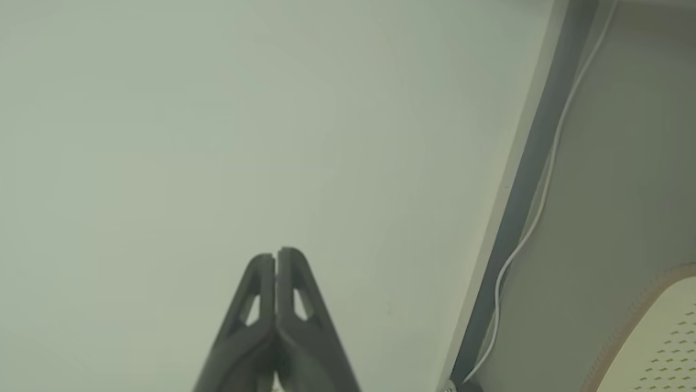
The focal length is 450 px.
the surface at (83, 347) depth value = 72.9cm
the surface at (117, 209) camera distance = 64.8cm
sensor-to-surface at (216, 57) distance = 60.3cm
